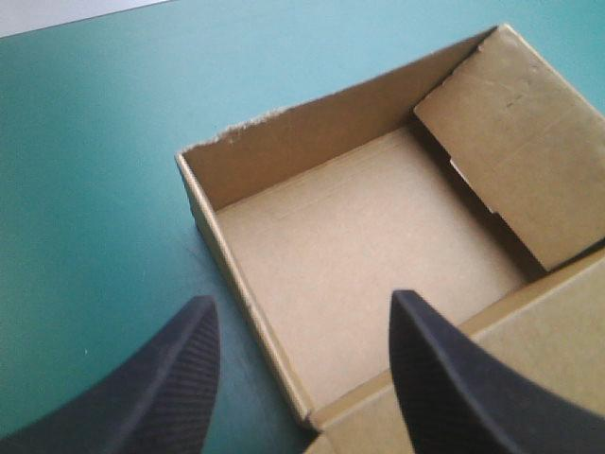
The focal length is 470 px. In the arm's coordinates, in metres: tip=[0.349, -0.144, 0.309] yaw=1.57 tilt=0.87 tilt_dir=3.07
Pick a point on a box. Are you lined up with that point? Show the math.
Box: pixel (364, 191)
Going straight down, the gripper lands at: (277, 416)
Offset right in the picture ≈ 0.077 m
Offset up in the picture ≈ 0.181 m
Picture right, in the arm's axes = (cos(yaw), sin(yaw)) = (cos(1.57), sin(1.57)) = (0.001, 1.000)
Picture up, in the arm's axes = (-sin(yaw), cos(yaw)) = (-1.000, 0.001)
Move = offset right · picture right + offset up · picture up = 0.077 · (0.001, 1.000) + 0.181 · (-1.000, 0.001) = (-0.181, 0.077) m
Target = tip + move = (0.349, -0.144) + (-0.181, 0.077) = (0.168, -0.067) m
Distance to move = √((-0.181)² + 0.077²) = 0.197 m
Lined up (within 0.02 m)? 0.197 ≥ 0.02, so no
